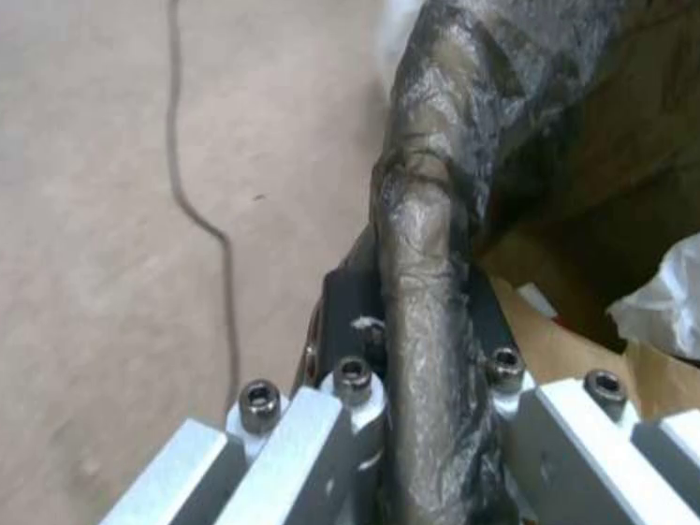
How far away does the dark bag liner @ [442, 230] sit from the point where this was shot? Report lengths in mm.
=> Approximately 111mm
In this picture, how far from the camera is the spot at pixel [16, 427]? Report lengths in mm.
=> Approximately 535mm
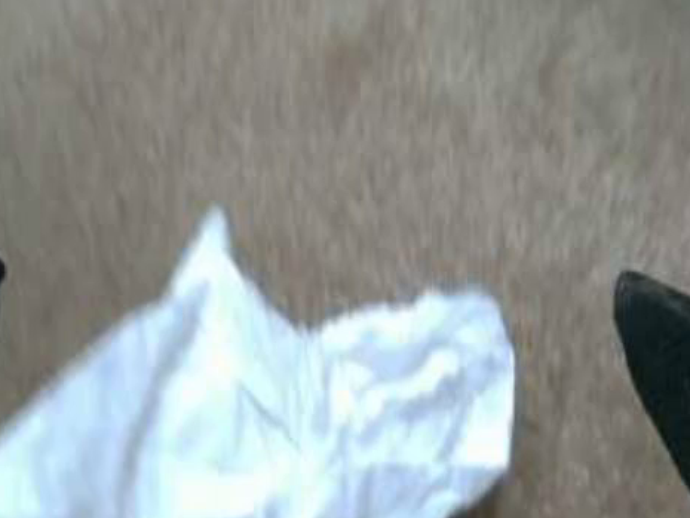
How far away does the spot at pixel [591, 58] sit from the point where this was shot? Report lengths in mm.
=> Approximately 256mm
In this picture, how far from the camera is the spot at pixel [57, 134]? Report lengths in mm.
=> Approximately 241mm
